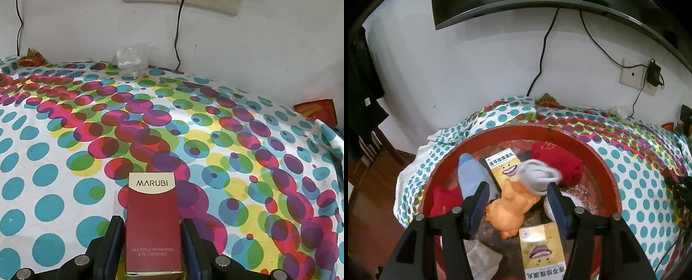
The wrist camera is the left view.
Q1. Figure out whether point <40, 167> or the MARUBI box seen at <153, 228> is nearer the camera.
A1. the MARUBI box seen at <153, 228>

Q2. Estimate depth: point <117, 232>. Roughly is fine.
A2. 0.09 m

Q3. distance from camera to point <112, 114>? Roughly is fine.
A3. 0.19 m

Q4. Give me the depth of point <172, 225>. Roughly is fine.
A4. 0.09 m

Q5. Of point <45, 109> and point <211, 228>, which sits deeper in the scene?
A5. point <45, 109>

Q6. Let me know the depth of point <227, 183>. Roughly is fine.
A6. 0.14 m

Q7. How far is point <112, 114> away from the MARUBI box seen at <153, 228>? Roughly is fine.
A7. 0.13 m

